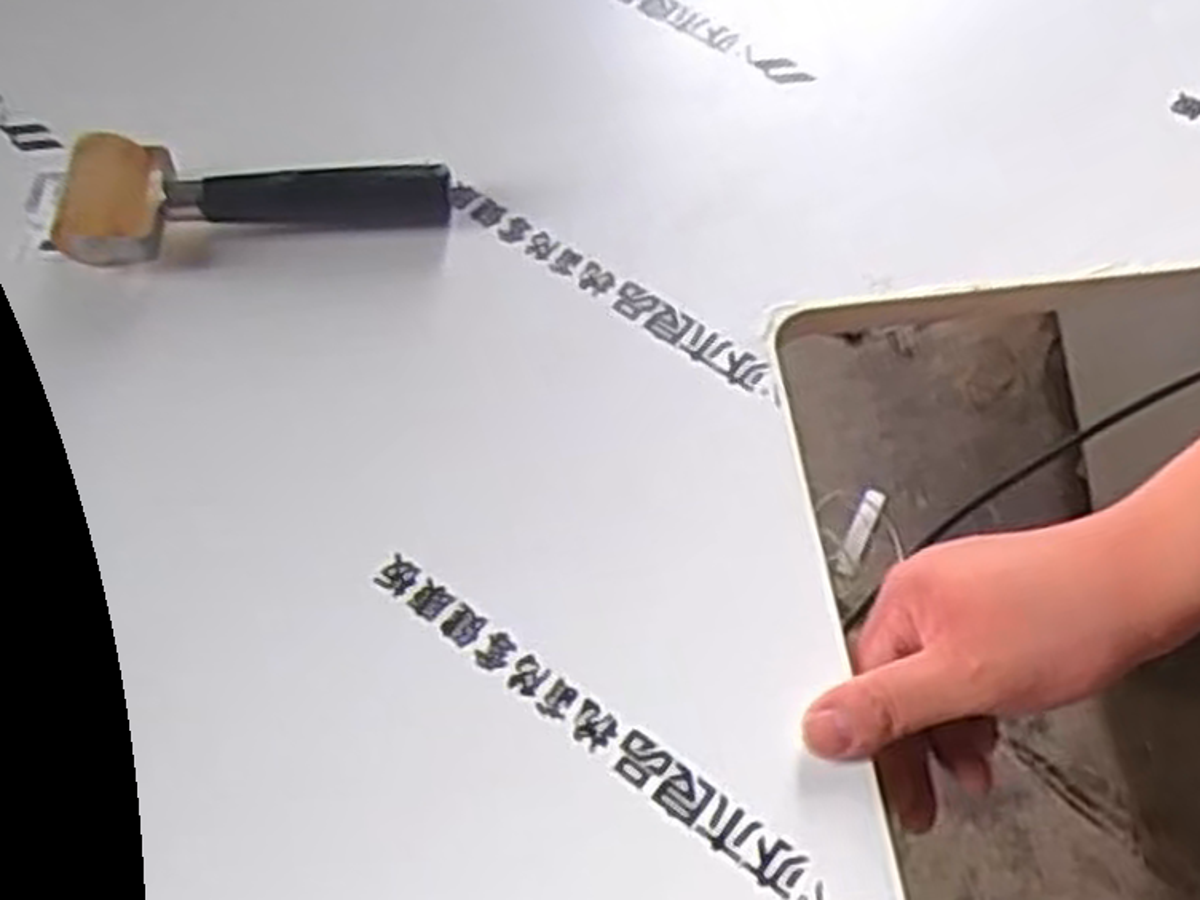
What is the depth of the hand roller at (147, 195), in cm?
57.6
